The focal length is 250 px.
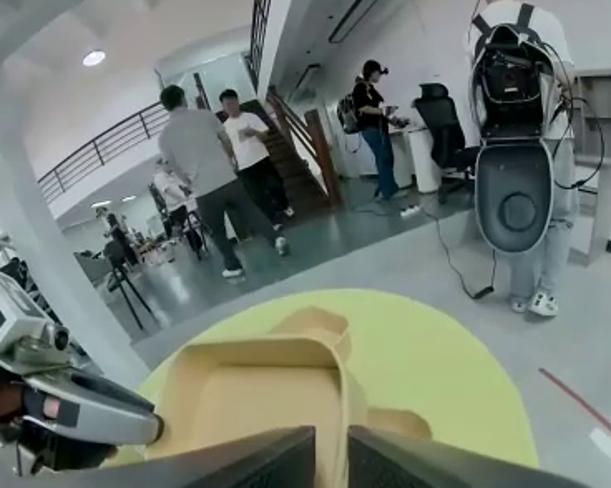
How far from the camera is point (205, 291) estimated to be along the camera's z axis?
2052 millimetres

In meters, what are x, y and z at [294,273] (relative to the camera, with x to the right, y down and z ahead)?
(-0.079, 0.205, 1.790)

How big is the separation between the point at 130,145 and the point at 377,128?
230.79 inches

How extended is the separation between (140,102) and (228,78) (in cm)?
213.7

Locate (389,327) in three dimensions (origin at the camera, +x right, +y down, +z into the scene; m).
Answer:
(0.124, 0.122, 0.341)

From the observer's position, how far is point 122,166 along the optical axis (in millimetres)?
5585

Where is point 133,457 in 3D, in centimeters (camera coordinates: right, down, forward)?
(-27.4, 29.8, 25.4)

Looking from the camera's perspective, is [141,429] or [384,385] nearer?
[141,429]

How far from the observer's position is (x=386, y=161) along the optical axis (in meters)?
2.853

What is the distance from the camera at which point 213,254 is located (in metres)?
3.160

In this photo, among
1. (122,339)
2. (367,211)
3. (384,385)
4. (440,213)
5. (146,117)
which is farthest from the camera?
(146,117)

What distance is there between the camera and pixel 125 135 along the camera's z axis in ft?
17.988

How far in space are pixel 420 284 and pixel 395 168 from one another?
6.711 ft

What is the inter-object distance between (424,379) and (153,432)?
10.83 inches

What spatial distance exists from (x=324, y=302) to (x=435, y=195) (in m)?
2.492

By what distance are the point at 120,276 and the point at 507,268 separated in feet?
9.725

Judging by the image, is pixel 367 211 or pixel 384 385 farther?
pixel 367 211

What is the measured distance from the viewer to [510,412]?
159 mm

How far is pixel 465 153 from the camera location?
1.995 meters

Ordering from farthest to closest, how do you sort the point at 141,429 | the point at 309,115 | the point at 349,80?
the point at 349,80
the point at 309,115
the point at 141,429

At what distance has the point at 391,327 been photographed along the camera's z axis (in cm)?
33.9

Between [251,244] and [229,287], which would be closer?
[229,287]

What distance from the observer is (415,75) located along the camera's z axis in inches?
103.46
